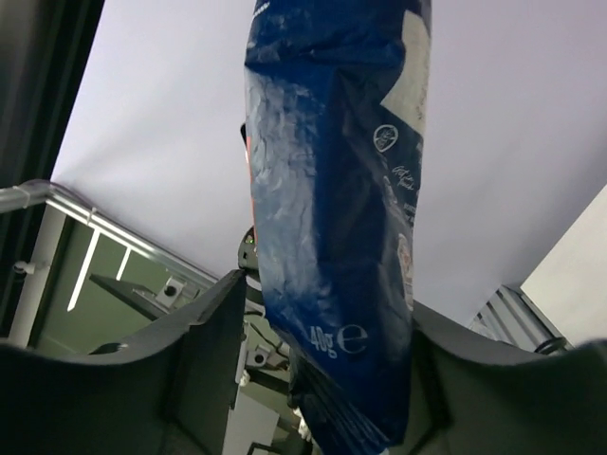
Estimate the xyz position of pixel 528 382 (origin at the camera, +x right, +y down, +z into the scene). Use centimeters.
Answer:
(2.6, 1.8, 4.3)

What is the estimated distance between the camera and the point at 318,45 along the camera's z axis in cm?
8.3

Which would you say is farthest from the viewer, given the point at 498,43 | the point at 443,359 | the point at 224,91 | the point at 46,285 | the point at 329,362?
the point at 46,285

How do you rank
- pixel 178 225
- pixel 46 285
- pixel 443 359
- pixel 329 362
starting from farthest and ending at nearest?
pixel 46 285, pixel 178 225, pixel 329 362, pixel 443 359

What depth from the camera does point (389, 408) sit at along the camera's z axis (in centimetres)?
8.7

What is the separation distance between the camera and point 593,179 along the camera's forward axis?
24.83 inches

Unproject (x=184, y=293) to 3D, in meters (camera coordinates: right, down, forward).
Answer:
(-0.265, 0.133, 0.800)

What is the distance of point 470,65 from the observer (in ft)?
1.998

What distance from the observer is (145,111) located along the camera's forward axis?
714mm

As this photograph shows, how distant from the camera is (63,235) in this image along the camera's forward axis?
8.865 feet

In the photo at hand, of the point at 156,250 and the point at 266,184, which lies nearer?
the point at 266,184

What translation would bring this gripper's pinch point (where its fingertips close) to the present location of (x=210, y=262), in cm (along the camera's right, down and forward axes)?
(-20.6, 4.6, 64.3)

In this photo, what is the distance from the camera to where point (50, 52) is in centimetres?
188.7

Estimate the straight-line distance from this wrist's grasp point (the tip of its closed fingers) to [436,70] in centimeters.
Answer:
59.3

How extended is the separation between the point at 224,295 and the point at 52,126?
255.4 centimetres

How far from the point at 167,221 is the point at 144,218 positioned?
0.172ft

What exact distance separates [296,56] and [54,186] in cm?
88.9

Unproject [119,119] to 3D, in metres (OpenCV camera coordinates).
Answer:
(-0.370, -0.221, 0.728)

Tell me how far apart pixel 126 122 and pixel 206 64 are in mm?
202

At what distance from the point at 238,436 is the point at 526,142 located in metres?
2.683

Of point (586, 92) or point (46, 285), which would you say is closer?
point (586, 92)

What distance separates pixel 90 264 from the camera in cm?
275.4

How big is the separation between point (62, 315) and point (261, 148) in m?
3.516

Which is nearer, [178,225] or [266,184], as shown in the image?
[266,184]

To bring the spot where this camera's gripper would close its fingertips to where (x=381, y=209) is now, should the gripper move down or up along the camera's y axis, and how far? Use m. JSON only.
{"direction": "up", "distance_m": 0.024}

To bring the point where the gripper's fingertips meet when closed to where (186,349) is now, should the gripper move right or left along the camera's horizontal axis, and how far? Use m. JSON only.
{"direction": "left", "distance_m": 0.024}

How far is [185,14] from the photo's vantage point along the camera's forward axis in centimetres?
65.1
